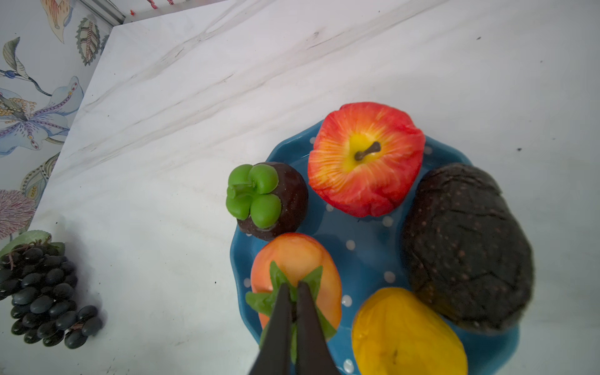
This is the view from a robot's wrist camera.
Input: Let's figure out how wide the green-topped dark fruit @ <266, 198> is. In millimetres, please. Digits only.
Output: 58
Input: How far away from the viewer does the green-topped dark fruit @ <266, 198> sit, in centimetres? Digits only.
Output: 14.0
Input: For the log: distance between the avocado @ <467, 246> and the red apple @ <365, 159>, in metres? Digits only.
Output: 0.059
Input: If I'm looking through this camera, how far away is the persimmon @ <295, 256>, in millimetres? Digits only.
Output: 110
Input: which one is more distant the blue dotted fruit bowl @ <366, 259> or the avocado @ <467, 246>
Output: blue dotted fruit bowl
